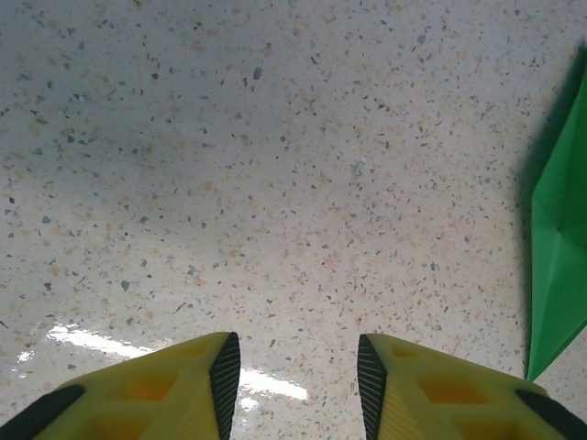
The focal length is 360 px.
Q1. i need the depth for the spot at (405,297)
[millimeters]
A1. 196 millimeters

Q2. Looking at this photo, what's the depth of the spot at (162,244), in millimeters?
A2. 151 millimeters

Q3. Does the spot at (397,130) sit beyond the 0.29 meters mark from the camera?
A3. No

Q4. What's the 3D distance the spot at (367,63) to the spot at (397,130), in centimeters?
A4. 4 centimeters

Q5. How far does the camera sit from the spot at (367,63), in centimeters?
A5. 17 centimeters

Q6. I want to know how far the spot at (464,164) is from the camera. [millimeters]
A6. 194 millimeters

